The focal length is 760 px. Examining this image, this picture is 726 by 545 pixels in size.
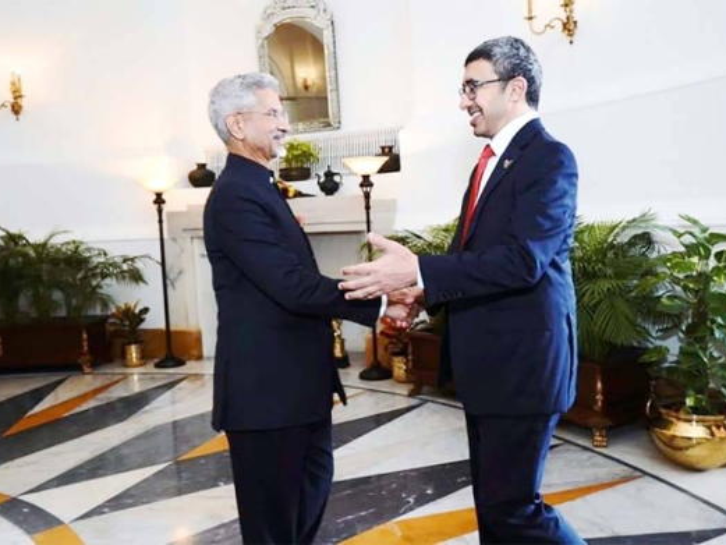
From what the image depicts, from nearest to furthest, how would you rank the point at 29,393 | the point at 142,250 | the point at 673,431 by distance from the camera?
the point at 673,431 < the point at 29,393 < the point at 142,250

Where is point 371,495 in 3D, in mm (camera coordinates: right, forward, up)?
(35, 3193, -936)

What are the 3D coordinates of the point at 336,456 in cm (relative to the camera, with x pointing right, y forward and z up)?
(-13, 375, -91)

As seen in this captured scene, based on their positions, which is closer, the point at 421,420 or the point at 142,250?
the point at 421,420

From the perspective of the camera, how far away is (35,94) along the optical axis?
6438 millimetres

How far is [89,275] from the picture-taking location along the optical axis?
19.8 ft

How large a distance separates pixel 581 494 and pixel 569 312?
1480mm

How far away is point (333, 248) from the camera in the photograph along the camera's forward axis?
6.41 m

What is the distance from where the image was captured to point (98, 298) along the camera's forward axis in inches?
240

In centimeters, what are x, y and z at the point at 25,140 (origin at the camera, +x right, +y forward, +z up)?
(-288, 648, 113)

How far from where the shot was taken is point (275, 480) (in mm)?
1952

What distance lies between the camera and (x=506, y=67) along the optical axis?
6.20 feet

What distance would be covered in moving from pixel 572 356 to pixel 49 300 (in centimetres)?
490

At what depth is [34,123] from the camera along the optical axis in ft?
21.2

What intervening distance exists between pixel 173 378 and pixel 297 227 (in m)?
3.97

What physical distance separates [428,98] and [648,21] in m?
1.80

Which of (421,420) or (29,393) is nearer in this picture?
(421,420)

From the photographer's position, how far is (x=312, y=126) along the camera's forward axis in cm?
630

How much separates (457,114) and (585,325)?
211cm

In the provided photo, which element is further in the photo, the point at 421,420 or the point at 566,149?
the point at 421,420

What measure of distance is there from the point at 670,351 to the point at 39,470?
3.17m

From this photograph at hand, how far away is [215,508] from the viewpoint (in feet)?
10.3

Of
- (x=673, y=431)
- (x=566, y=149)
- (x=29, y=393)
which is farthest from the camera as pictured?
(x=29, y=393)
